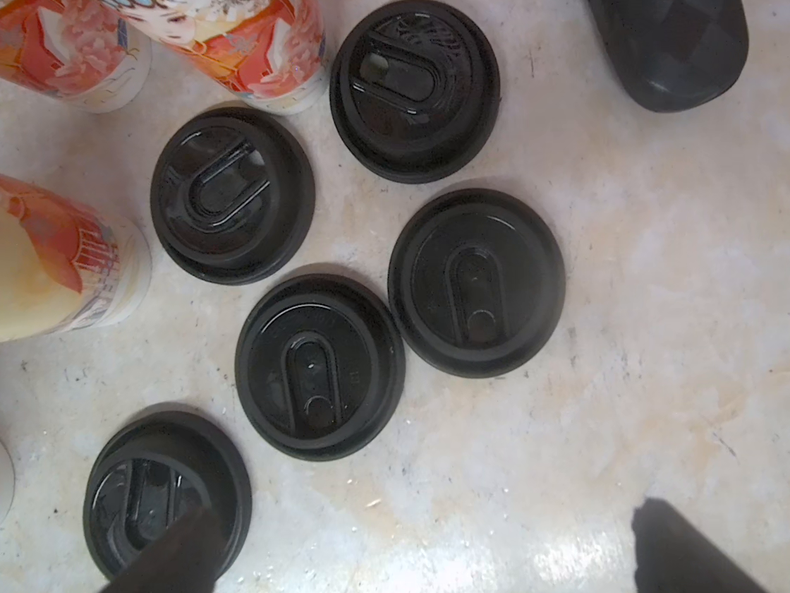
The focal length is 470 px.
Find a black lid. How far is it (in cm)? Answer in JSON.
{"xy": [413, 70], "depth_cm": 24.1}
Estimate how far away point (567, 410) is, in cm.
24.2
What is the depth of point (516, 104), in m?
0.253
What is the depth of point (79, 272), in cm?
21.3
